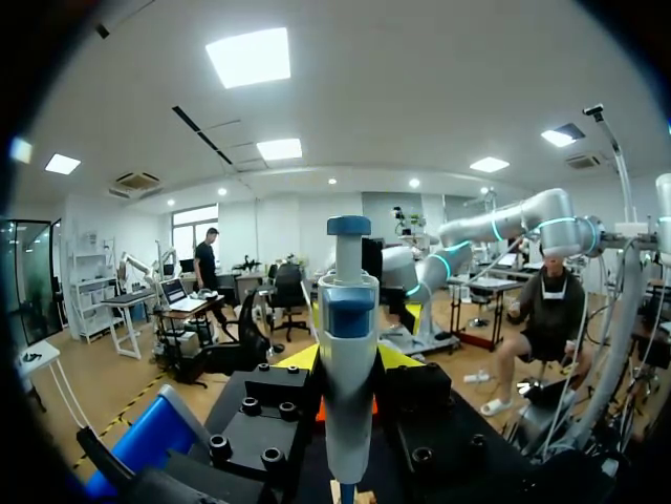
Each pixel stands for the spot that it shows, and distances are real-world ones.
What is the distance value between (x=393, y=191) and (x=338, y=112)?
12.145ft

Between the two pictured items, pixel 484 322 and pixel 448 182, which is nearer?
pixel 484 322

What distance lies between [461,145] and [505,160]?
3.887 feet

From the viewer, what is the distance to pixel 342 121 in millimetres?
2238

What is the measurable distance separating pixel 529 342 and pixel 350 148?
3.270 meters

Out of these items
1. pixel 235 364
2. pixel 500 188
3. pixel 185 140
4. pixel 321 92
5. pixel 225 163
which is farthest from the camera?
pixel 500 188

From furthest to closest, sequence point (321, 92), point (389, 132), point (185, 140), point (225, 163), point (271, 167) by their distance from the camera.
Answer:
point (271, 167) > point (225, 163) > point (389, 132) > point (185, 140) > point (321, 92)

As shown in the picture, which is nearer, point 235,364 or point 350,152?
point 235,364

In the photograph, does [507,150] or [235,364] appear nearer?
[235,364]

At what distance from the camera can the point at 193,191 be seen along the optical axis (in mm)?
3563

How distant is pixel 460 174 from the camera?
404.1cm

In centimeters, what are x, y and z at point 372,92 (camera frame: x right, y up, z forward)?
(25.1, 163.9, 168.4)

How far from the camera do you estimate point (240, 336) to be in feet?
3.961

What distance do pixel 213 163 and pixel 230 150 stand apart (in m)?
0.536

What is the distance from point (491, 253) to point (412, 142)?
3.349m

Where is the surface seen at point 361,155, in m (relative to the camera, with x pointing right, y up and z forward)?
(0.240, 1.773, 3.400)

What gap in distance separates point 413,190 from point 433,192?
67.6 cm

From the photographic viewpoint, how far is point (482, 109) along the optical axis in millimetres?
1705

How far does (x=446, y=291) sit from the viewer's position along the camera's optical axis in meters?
4.897

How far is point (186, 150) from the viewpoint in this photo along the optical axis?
6.926 ft

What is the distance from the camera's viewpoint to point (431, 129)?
2386mm

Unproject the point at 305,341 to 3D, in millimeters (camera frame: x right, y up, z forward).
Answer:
(-524, -1009, 2693)

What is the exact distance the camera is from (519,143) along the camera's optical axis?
2.242 meters
